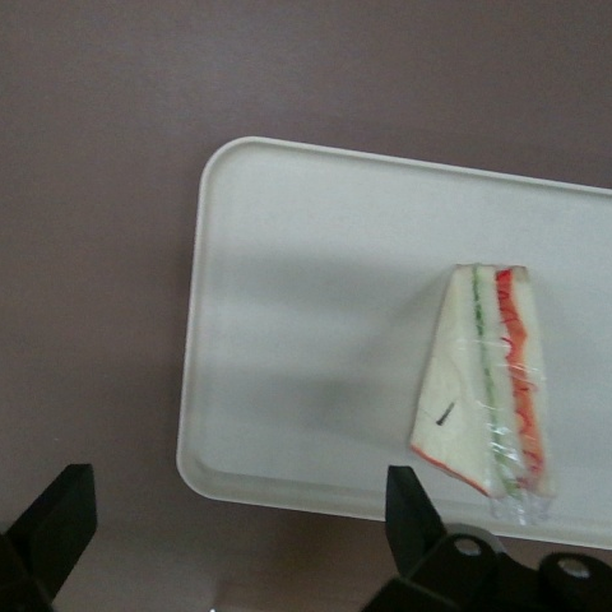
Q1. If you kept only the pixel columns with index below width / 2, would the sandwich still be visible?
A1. No.

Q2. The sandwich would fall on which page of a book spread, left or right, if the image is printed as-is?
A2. Right.

